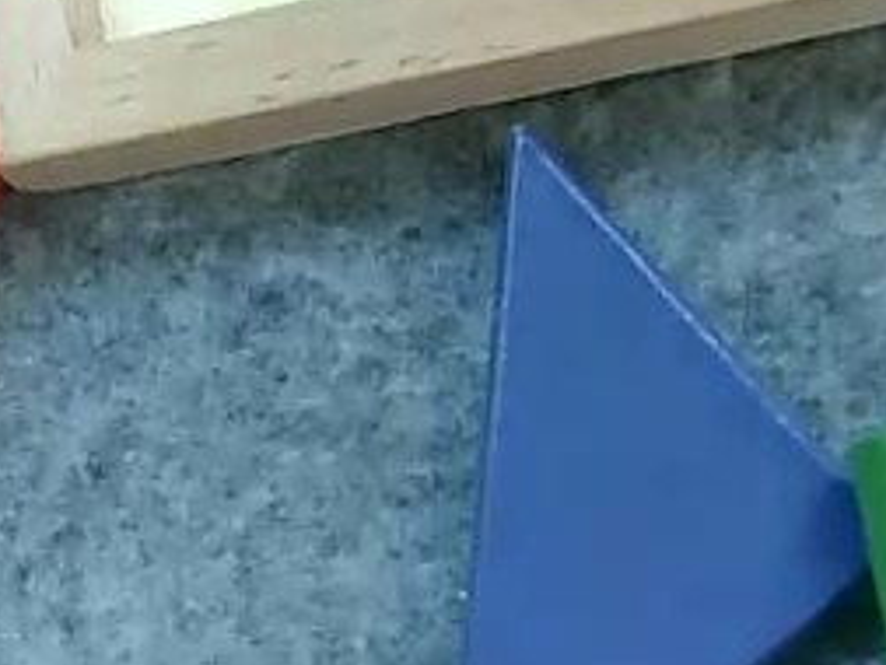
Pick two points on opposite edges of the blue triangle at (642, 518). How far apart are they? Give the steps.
Actual size ≈ 2.9 cm
Edge pixels: (478, 503), (858, 540)
Size in pixels = √((858 − 478)² + (540 − 503)²) = 382 px
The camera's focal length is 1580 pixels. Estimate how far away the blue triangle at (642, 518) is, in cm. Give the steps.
Depth = focal length × actual size / size in pixels = 1580 × 2.9 / 382 = 12.0 cm
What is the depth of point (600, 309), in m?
0.128
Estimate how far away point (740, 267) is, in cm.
13.6
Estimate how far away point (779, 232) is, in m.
0.136
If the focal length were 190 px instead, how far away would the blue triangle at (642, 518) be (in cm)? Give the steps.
Depth = focal length × actual size / size in pixels = 190 × 2.9 / 382 = 1.4 cm
